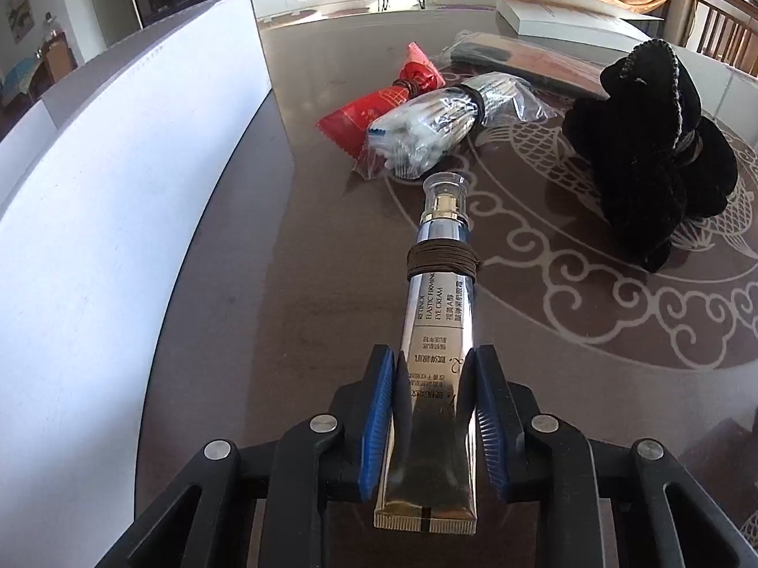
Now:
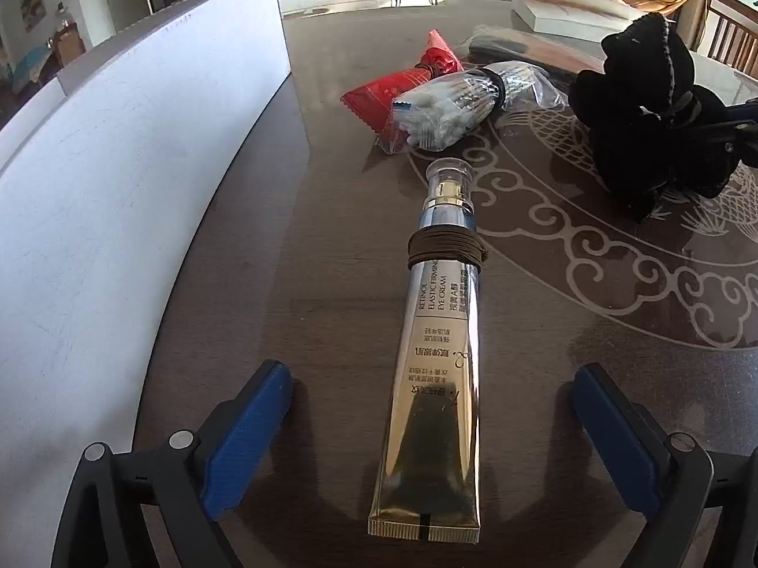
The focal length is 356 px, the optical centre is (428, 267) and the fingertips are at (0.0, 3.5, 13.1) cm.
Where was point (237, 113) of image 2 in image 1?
[219, 136]
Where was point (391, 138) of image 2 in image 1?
[368, 163]
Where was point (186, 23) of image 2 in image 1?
[169, 46]
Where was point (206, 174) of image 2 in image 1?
[190, 202]
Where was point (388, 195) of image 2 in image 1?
[367, 222]
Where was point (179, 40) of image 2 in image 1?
[163, 63]
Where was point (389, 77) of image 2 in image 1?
[365, 98]
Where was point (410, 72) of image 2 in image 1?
[388, 92]
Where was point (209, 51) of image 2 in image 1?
[191, 73]
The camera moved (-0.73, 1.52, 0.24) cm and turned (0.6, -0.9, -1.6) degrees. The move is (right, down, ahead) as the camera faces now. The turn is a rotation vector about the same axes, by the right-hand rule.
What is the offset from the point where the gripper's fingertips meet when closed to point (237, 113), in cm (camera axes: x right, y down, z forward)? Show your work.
Same point in image 1: (219, 136)
Lens distortion: too large to triangulate
Depth: about 19.3 cm
Right of the camera: about -12.5 cm
Down from the camera: about -10.1 cm
From the fingertips = (right, down, depth) - fingertips = (-12.5, -10.1, 19.3) - (0.0, 3.5, 13.1) = (-12.5, -13.6, 6.2) cm
Between the fingers? no
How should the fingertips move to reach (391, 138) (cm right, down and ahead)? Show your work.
Same point in image 1: (368, 163)
Lens distortion: too large to triangulate
Depth: about 18.3 cm
Right of the camera: about -2.0 cm
Down from the camera: about -7.0 cm
From the fingertips = (right, down, depth) - fingertips = (-2.0, -7.0, 18.3) - (0.0, 3.5, 13.1) = (-2.0, -10.5, 5.2) cm
Between the fingers? no
